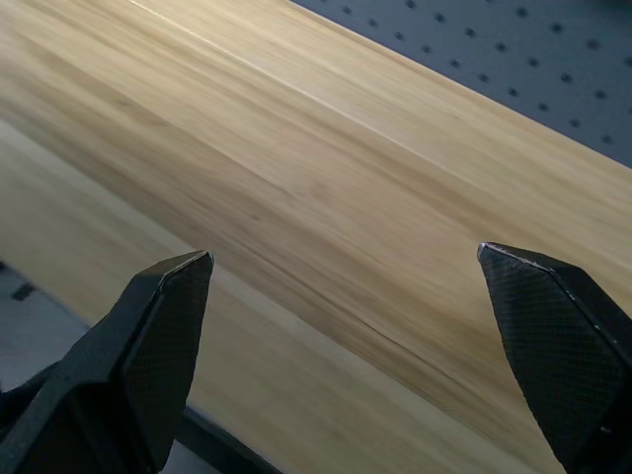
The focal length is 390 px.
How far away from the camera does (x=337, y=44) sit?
30.9 centimetres

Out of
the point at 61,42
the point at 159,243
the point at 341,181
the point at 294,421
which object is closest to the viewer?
the point at 294,421

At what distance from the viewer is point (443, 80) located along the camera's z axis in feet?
0.993

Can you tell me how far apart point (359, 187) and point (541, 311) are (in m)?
0.143

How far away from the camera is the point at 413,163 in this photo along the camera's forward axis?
0.753 feet

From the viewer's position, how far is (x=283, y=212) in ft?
0.644

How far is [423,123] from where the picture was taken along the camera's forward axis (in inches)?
10.21

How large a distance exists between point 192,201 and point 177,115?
6.8 centimetres

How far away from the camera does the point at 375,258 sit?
186 millimetres

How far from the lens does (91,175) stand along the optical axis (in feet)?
0.648

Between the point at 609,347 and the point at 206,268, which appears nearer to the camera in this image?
the point at 609,347

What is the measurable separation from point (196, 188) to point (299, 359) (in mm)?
103

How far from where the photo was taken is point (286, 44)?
0.297m

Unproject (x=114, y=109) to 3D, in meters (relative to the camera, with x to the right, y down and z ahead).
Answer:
(-0.117, -0.075, 0.225)

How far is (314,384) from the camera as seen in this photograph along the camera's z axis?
5.84 inches

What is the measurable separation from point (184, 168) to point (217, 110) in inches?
2.03

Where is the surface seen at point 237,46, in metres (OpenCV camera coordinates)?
(-0.056, -0.139, 0.283)

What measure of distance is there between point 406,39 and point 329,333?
253 mm

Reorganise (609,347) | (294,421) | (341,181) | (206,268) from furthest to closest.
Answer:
(341,181), (294,421), (206,268), (609,347)

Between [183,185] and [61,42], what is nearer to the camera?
[183,185]

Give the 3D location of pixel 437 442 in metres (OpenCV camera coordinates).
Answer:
(0.046, 0.076, 0.141)

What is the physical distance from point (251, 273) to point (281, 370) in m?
0.046

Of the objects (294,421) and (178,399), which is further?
(294,421)
